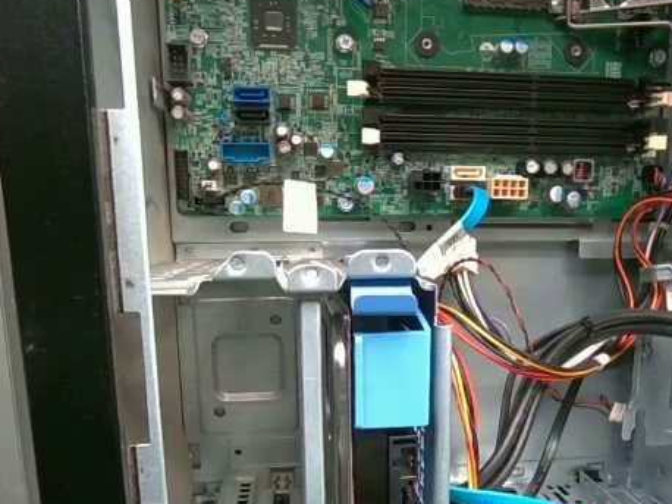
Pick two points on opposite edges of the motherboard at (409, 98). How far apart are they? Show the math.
True size ≈ 23.8 cm
Edges: (166, 98), (665, 98)
Apparent size = 665 − 166 = 499 px
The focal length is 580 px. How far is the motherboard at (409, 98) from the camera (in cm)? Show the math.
Depth = focal length × true size / apparent size = 580 × 23.8 / 499 = 27.7 cm
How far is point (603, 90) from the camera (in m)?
0.288
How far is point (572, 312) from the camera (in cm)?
32.6
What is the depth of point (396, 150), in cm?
28.1
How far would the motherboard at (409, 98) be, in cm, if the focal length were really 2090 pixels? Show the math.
Depth = focal length × true size / apparent size = 2090 × 23.8 / 499 = 99.7 cm
